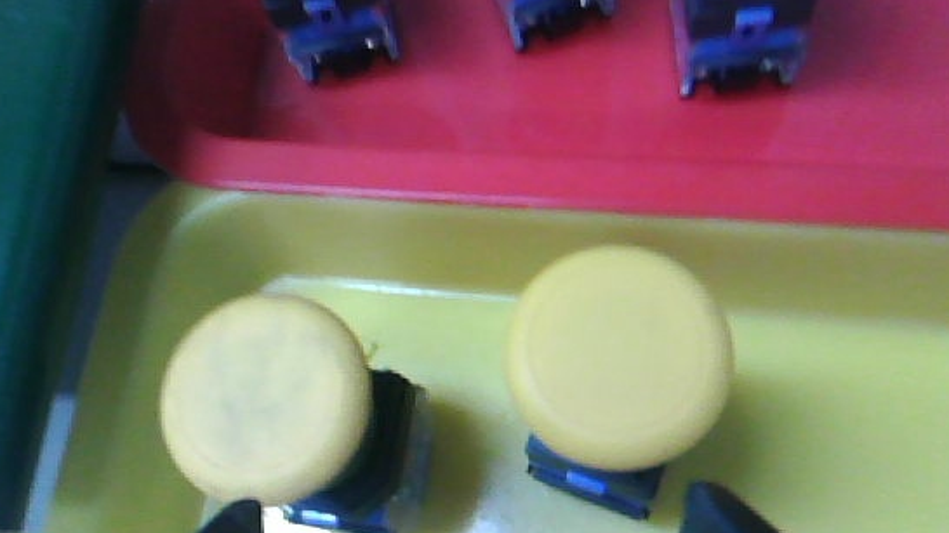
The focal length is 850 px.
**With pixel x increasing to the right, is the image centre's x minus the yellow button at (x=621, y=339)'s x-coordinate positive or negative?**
negative

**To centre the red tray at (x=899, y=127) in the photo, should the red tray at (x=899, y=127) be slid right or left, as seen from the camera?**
left

